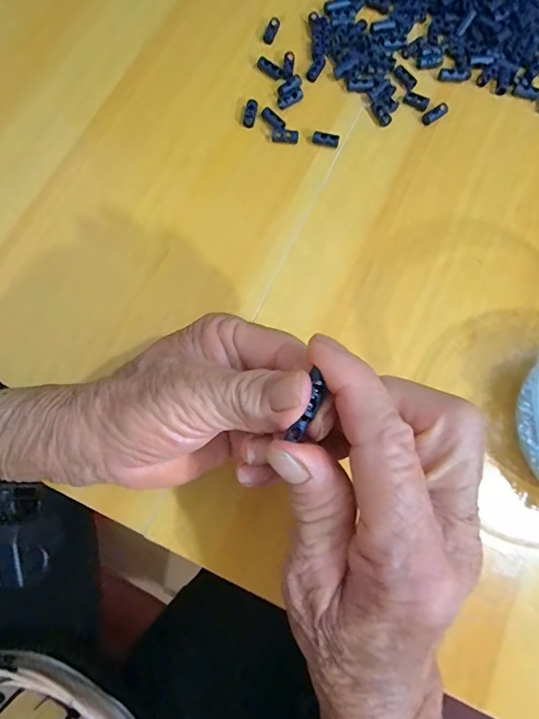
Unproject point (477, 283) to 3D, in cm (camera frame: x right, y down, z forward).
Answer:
(13.4, -4.9, 27.6)

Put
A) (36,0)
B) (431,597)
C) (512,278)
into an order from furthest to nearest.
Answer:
1. (36,0)
2. (512,278)
3. (431,597)

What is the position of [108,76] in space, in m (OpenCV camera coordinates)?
(-0.116, -0.204, 0.308)

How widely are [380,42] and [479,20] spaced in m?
0.075

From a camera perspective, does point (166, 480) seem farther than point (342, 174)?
No

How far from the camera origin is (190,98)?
0.297 m

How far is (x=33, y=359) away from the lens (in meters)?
0.262

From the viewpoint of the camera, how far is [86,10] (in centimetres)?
31.7

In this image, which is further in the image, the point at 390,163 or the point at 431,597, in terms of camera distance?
the point at 390,163

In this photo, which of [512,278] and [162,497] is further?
[512,278]

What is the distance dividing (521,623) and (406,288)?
197mm

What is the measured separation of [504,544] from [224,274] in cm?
22.6

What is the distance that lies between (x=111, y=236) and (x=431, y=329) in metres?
0.211

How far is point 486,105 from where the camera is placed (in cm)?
31.2

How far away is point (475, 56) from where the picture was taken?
316 millimetres

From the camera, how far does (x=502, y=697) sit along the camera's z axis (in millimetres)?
219

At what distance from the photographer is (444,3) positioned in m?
0.320

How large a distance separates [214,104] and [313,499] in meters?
0.280

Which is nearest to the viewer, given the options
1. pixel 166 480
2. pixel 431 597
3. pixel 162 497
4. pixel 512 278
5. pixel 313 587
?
pixel 431 597

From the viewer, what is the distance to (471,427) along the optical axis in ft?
0.447

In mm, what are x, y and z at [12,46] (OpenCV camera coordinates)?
(-183, -222, 305)

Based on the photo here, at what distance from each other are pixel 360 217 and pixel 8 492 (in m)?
0.258

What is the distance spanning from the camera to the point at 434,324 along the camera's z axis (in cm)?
26.8
